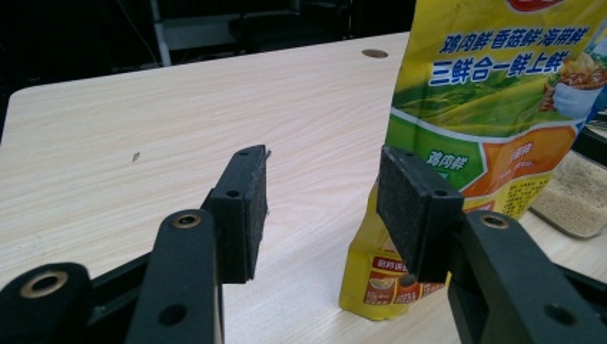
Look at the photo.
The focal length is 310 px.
- If you stretched a string from the pouch at 487,108 straight to point 298,89, how long would it be in millimeters? Reply in plain English.
- Looks like 345 mm.
- Need the closer of point 298,89 and point 135,166 to the camera. Reply in plain English.
- Point 135,166, by the look of it.
- What distance is point 455,40 from the camera at in millimeters? Reply in plain English.
- That's 91 mm.
- how far between point 451,17 and point 298,188
[millimeters] Reply in plain English.
- It comes to 207 mm.
- Which is at a greater distance from the camera, the pouch at 487,108 or point 93,238? Reply in plain English.
- Point 93,238 is more distant.
- For point 298,188 and point 451,17, how much farther from the camera is the first in millimeters? Reply in plain English.
- Something like 193 mm.
